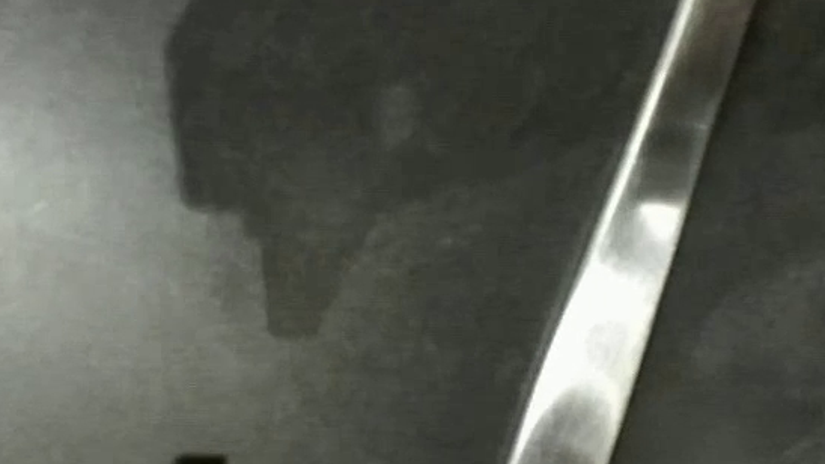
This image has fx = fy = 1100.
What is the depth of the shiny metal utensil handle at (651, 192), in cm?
18.3
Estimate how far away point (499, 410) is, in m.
0.199
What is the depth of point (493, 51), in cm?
16.6
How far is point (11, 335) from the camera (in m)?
0.188
